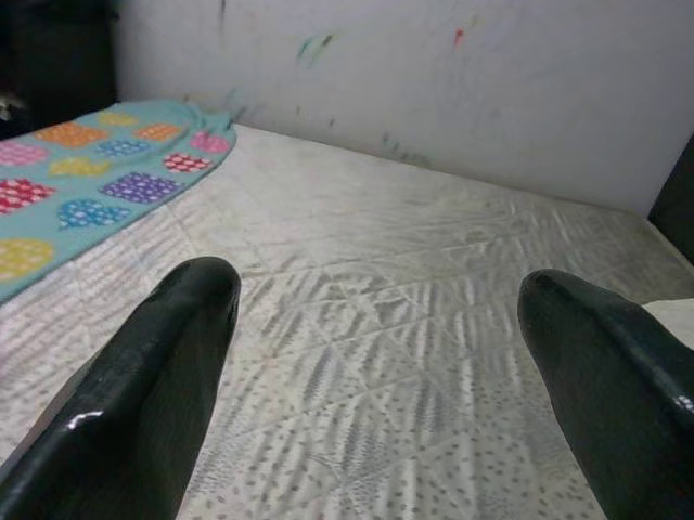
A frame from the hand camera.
The point at (306, 187) is at a depth of 111 cm.
The distance from the camera to the point at (475, 231) is 105 cm.
Depth comparison of the point at (253, 160) and the point at (40, 315): the farther is the point at (253, 160).
